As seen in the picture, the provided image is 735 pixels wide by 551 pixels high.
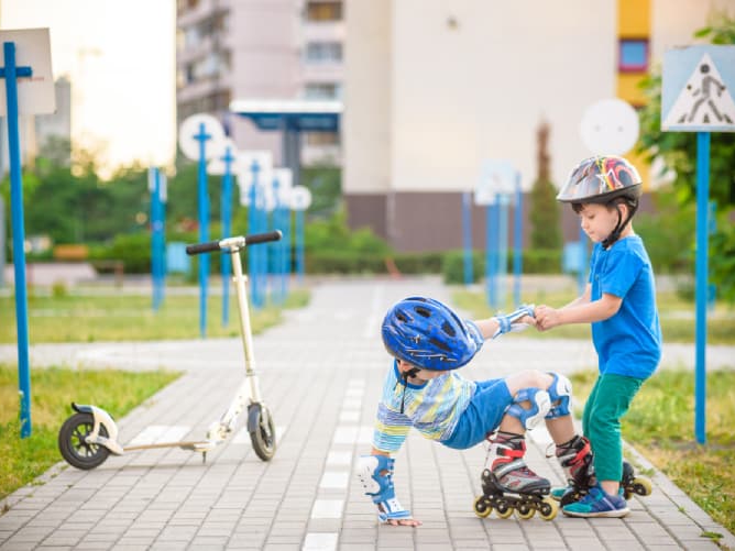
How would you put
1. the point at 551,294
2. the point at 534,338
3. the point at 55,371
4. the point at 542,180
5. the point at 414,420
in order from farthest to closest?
the point at 542,180, the point at 551,294, the point at 534,338, the point at 55,371, the point at 414,420

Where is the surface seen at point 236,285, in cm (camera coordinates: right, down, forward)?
(-82, 6, 775)

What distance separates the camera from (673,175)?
55.9 feet

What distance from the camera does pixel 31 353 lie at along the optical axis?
15.2 meters

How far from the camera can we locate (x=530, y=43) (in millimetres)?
50792

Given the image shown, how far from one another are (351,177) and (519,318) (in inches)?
2197

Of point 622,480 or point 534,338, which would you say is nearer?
point 622,480

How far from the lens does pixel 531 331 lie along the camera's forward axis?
1965 centimetres

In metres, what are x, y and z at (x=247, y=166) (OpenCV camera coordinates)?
(-2.33, -2.11, 24.18)

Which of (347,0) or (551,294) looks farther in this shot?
(347,0)

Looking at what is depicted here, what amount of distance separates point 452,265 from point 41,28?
3137 cm

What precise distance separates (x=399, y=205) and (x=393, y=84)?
16.7 feet

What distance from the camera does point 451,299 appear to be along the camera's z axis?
1183 inches

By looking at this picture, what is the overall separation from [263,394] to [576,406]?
2.85 meters

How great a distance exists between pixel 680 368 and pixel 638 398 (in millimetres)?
2524

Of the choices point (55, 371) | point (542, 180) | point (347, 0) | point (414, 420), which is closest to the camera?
point (414, 420)

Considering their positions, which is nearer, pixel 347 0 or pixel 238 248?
pixel 238 248

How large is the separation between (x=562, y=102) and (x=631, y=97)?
108 inches

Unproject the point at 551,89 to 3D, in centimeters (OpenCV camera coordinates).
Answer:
(754, -761, 5097)

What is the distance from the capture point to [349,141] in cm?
5992

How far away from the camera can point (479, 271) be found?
39411mm

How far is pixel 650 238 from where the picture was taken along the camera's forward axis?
3428cm

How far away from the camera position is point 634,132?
41.4 feet
